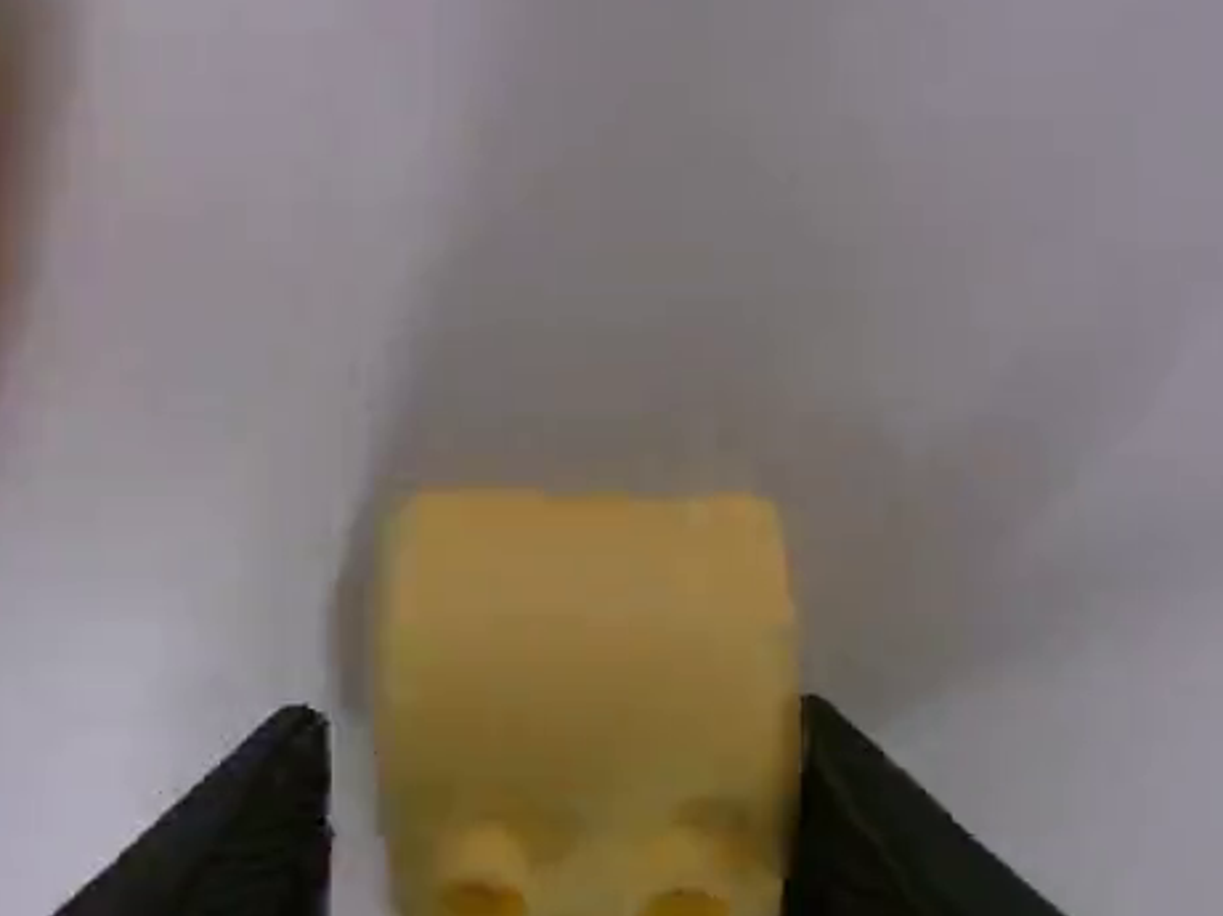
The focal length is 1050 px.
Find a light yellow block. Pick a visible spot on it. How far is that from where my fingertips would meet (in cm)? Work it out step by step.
Where the fingertips would meet: pixel (554, 763), depth ≈ 9.5 cm
Light yellow block: pixel (587, 720), depth ≈ 7.8 cm
Ahead = object depth − fingertip depth = 7.8 − 9.5 = -1.7 cm
Right of the fingertips ≈ 0.2 cm
Down from the fingertips ≈ -0.9 cm
Total distance = √(ahead² + right² + down²) = √((-1.7)² + 0.2² + (-0.9)²) = 1.9 cm
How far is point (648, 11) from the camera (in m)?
0.073
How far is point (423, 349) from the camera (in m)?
0.085
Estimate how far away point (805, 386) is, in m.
0.085
